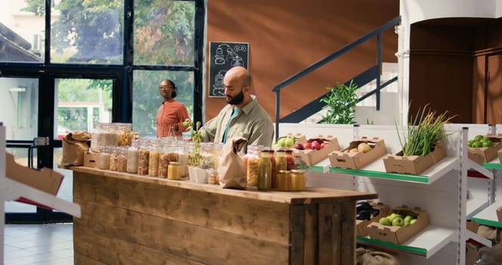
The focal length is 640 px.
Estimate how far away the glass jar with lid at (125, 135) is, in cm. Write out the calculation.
Endpoints: (124, 122), (124, 146)
Actual size: about 17.9 cm
Size in the image = 146 - 122 = 24 px
Distance = focal length * actual size / size in the image = 640 * 17.9 / 24 = 477.3 cm
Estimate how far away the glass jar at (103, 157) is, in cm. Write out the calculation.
Endpoints: (105, 145), (103, 169)
Actual size: about 17.7 cm
Size in the image = sqrt((105 - 103)^2 + (169 - 145)^2) = 24 px
Distance = focal length * actual size / size in the image = 640 * 17.7 / 24 = 472.0 cm
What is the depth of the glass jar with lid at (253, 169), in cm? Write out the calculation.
Endpoints: (253, 145), (248, 187)
Actual size: about 23.5 cm
Size in the image = sqrt((253 - 248)^2 + (187 - 145)^2) = 42 px
Distance = focal length * actual size / size in the image = 640 * 23.5 / 42 = 358.1 cm
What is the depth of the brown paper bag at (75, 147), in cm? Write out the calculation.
Endpoints: (75, 131), (75, 166)
Actual size: about 27.4 cm
Size in the image = 166 - 131 = 35 px
Distance = focal length * actual size / size in the image = 640 * 27.4 / 35 = 501.0 cm
